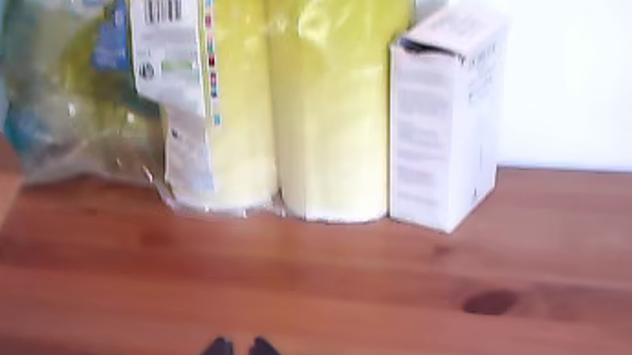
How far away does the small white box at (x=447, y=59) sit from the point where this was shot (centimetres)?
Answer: The camera is 60 cm from the small white box at (x=447, y=59).
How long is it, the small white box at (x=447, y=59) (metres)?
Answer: 0.18 m or so.
